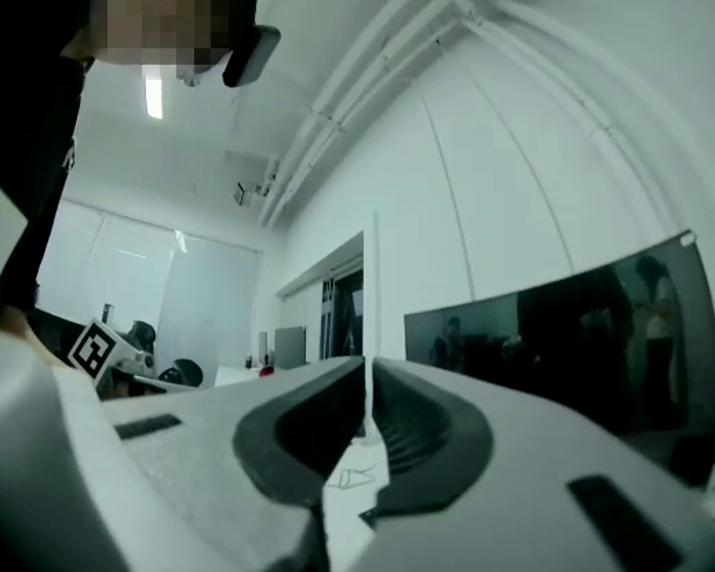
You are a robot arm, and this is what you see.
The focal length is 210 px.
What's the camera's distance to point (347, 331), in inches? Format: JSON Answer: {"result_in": 66.7}
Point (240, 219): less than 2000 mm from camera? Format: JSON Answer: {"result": false}
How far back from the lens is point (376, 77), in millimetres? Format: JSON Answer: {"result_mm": 1014}
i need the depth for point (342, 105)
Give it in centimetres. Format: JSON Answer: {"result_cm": 121.4}
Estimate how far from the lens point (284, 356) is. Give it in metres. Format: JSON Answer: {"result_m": 1.249}
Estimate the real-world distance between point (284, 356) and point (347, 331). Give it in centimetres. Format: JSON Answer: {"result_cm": 58.1}
